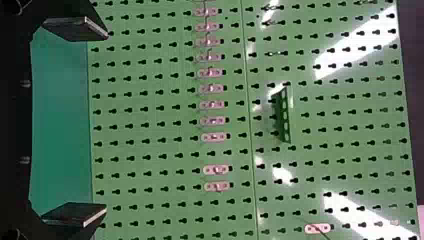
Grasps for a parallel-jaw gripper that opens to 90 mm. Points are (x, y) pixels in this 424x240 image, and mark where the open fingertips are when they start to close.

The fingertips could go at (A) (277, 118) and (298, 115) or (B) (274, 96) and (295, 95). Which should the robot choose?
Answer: A

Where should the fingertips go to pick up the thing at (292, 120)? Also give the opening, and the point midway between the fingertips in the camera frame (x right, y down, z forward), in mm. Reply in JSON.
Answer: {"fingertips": [[277, 123], [299, 120]], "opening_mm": 66, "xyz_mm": [216, -1, 622]}

